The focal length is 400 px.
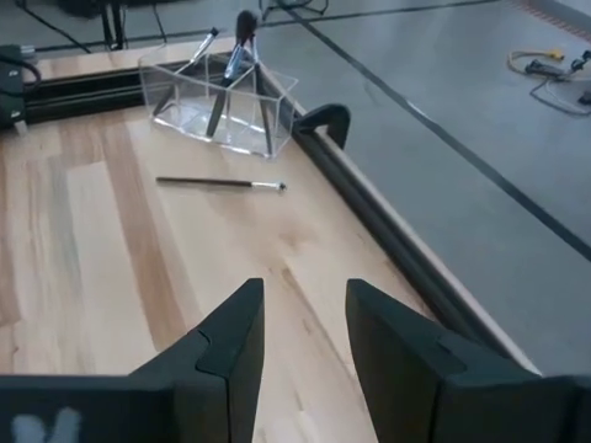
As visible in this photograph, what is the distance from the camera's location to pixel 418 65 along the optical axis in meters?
2.726

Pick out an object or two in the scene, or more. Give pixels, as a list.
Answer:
- clear cup (219, 101)

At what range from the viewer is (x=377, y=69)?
2.629m

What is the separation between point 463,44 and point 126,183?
127.70 inches

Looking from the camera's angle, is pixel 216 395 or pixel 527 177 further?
pixel 527 177

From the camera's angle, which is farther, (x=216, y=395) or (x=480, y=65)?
(x=480, y=65)

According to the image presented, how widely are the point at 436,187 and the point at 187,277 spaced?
1669 millimetres

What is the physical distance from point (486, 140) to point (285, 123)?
78.23 inches

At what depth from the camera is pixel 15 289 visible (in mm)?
316

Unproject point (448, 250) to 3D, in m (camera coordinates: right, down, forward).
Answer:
(0.586, 0.111, 1.578)

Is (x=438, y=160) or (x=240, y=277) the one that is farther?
(x=438, y=160)

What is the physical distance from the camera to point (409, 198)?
5.808ft

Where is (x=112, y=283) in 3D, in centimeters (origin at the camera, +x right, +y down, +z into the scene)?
(-15.7, 5.3, 33.2)

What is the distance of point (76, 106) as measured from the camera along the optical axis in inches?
19.09

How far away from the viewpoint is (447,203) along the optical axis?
5.806ft

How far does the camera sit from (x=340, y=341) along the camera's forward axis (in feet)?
1.055

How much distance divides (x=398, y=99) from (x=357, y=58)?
54.7 centimetres

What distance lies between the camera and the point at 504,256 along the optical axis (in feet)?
5.210
